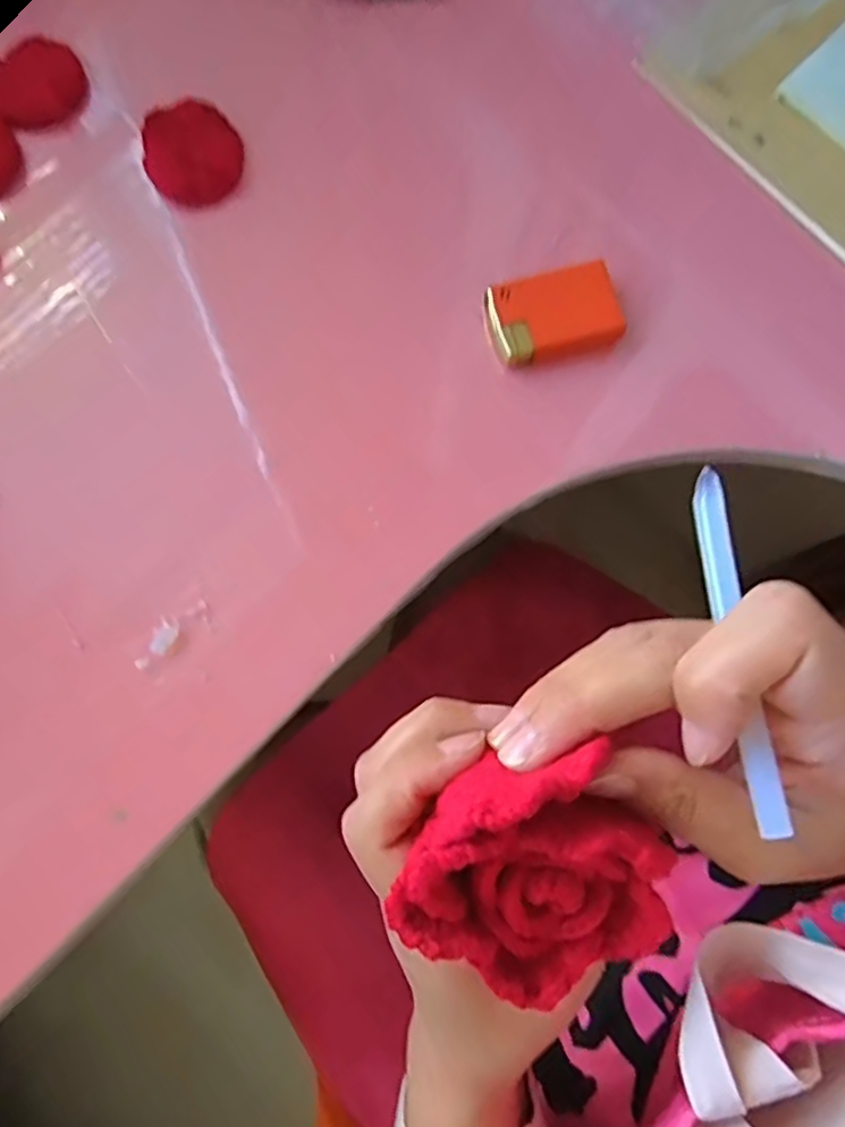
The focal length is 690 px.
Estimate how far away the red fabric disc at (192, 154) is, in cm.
33.7
